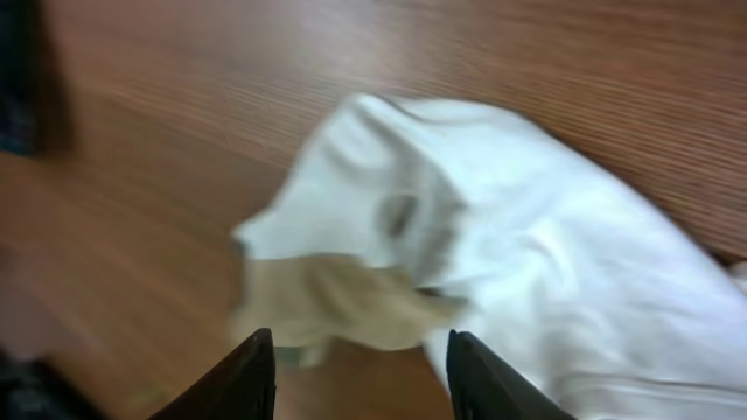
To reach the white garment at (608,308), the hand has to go right.
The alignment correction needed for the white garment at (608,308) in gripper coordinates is 9.8 cm right and 3.1 cm down.
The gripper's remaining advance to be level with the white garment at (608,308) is 5.3 cm.
